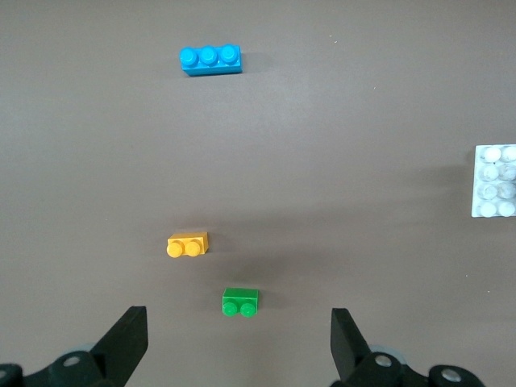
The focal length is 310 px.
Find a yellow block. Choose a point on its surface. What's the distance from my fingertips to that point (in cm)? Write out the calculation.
Where the fingertips would meet: pixel (240, 315), depth ≈ 16.4 cm
Yellow block: pixel (192, 243), depth ≈ 52.8 cm
Ahead = object depth - fingertip depth = 52.8 - 16.4 = 36.4 cm
Right of the fingertips ≈ -10.5 cm
Down from the fingertips ≈ 1.7 cm
Total distance = sqrt(ahead^2 + right^2 + down^2) = sqrt(36.4^2 + (-10.5)^2 + 1.7^2) = 37.9 cm
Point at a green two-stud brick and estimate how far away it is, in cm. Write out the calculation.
Pixel: (240, 300)
Edge pixels: (223, 301), (257, 303)
Apparent span = sqrt((257 - 223)^2 + (303 - 301)^2) = 34 px
True span ≈ 6.1 cm
Depth = focal length * true span / apparent span = 310 * 6.1 / 34 = 55.6 cm
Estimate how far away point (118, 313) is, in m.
0.609
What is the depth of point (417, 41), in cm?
51.5
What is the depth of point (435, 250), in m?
0.571
